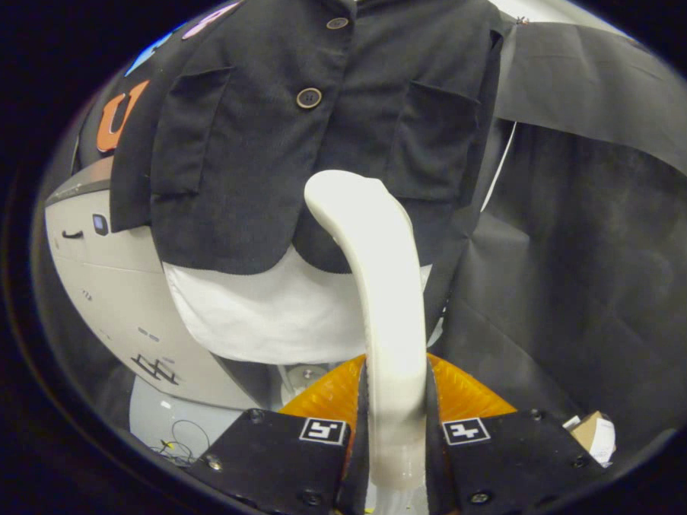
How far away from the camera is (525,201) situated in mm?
608

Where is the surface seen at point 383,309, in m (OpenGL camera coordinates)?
(0.019, -0.030, -0.119)

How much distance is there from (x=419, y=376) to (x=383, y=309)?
1.70 inches

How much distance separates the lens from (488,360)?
772 millimetres

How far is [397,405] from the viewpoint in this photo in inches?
3.65

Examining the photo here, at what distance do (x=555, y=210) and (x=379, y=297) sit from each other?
717 mm

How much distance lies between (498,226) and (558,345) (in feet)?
1.720

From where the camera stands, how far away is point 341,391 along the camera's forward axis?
0.098m

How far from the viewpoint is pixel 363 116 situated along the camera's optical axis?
0.638 ft

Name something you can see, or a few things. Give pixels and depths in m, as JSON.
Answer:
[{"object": "dark buttoned fabric jacket", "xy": [249, 149], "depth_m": 0.197}, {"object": "white undergarment", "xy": [257, 309], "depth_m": 0.275}, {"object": "cream-white curved plastic garment steamer", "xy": [375, 271], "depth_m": 0.125}]

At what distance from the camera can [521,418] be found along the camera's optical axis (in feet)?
0.159

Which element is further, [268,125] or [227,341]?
[227,341]

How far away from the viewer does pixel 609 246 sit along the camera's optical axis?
0.324m

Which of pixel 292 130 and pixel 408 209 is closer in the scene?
pixel 292 130

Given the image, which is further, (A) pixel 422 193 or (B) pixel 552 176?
(B) pixel 552 176

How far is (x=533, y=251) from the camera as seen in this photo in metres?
0.595

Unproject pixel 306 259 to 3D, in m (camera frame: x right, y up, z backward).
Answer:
(-0.040, -0.003, -0.262)

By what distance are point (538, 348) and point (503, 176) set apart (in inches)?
27.76
